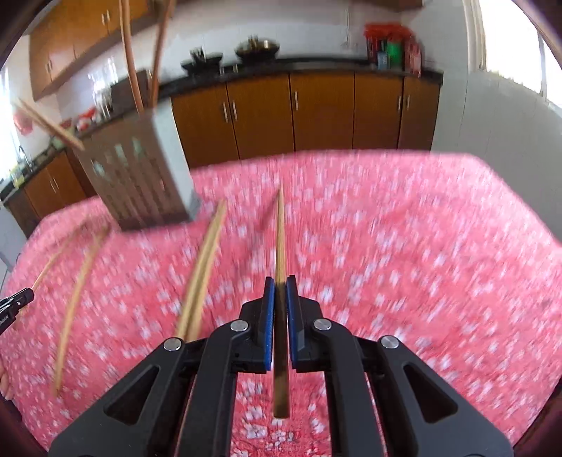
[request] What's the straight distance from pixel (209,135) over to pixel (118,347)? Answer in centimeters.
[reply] 136.9 centimeters.
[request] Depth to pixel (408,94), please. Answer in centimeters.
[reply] 110.7 centimeters.
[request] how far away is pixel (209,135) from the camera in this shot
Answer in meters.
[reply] 1.261 meters.
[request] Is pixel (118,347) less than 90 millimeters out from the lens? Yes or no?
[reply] No.
